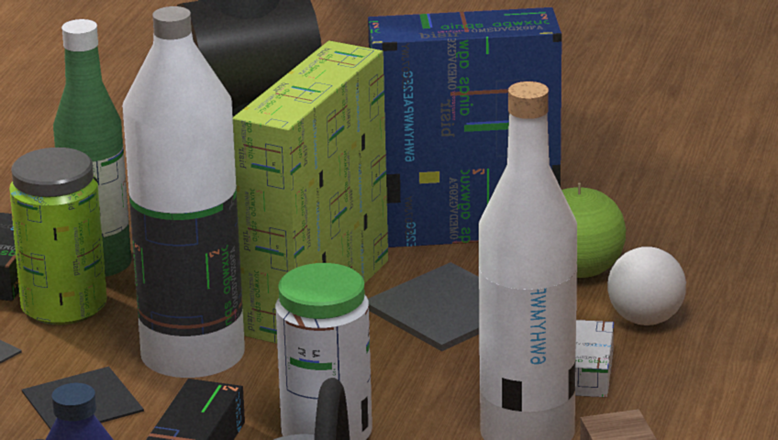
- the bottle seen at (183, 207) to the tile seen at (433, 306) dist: 0.9 feet
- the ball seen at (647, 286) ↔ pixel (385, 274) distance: 0.8 feet
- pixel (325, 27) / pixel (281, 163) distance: 2.3 feet
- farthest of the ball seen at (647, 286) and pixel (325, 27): pixel (325, 27)
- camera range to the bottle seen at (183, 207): 7.3 feet
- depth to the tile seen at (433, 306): 7.8 feet
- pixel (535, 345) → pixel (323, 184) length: 0.9 feet
